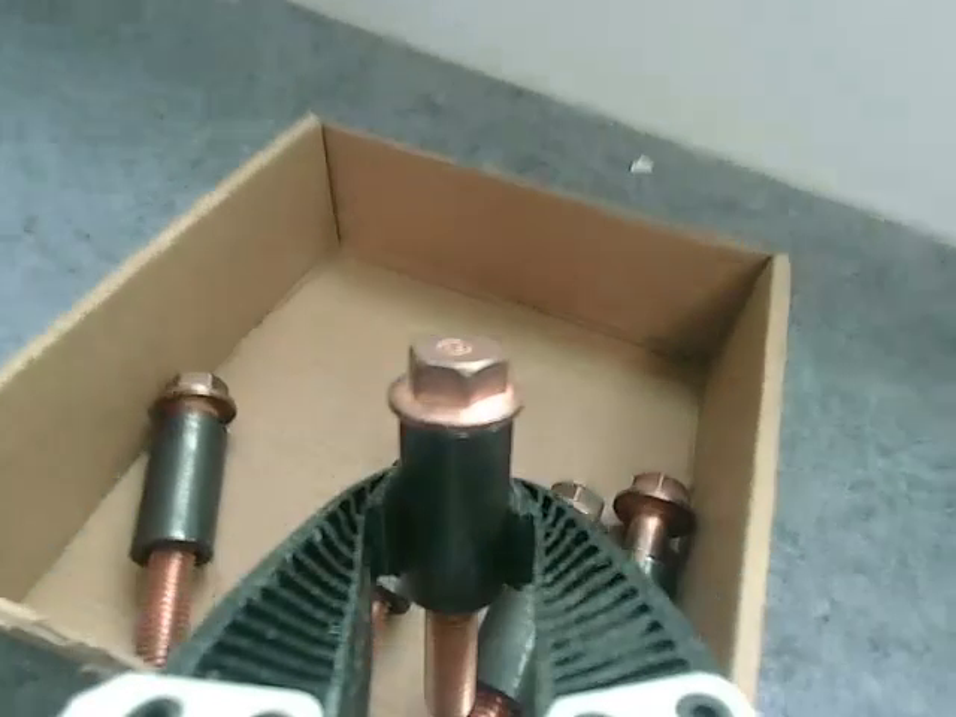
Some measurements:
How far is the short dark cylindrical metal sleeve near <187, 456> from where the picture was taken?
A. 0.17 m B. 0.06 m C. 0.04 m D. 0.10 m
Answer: A
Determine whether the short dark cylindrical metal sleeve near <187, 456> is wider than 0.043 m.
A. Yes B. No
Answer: B
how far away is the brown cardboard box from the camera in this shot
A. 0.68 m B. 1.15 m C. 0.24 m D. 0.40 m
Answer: C
